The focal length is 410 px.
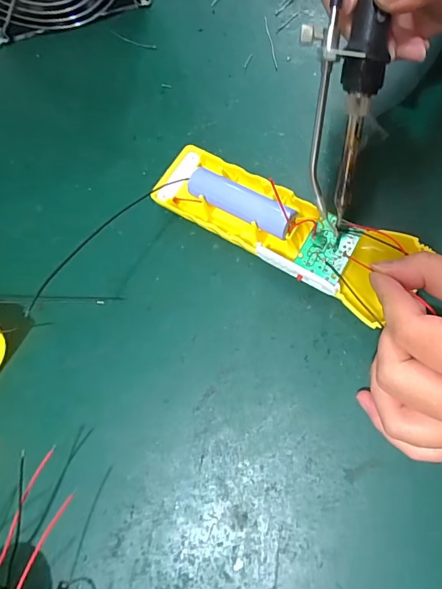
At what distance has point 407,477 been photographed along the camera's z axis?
0.683 ft

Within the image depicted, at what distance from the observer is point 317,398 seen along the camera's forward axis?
0.226 m

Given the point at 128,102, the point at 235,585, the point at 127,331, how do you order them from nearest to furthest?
the point at 235,585 → the point at 127,331 → the point at 128,102

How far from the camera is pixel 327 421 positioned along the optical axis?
8.75 inches

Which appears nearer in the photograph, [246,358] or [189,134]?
[246,358]

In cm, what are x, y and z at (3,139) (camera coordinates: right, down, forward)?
(-14.5, -11.1, 30.5)

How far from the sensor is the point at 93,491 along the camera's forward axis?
0.241m

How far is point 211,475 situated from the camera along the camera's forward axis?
23.0 cm

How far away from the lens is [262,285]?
24.5 centimetres

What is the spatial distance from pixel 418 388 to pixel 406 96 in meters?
0.201

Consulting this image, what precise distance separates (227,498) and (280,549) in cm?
3.4

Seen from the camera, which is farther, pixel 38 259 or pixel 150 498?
pixel 38 259

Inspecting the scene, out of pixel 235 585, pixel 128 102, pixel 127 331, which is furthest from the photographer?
pixel 128 102

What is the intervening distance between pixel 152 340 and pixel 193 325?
2.4cm

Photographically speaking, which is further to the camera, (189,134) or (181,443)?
(189,134)

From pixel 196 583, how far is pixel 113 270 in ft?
0.545

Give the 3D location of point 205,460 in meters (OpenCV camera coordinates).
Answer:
(-0.004, 0.083, 0.232)

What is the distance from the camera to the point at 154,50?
0.300 meters

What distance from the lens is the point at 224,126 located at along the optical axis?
27.5 centimetres

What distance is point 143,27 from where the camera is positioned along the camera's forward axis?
1.010 feet

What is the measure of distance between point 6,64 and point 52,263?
0.166 metres

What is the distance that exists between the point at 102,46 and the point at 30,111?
0.072 metres

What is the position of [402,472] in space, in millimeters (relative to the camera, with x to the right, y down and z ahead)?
(94, 88, 209)
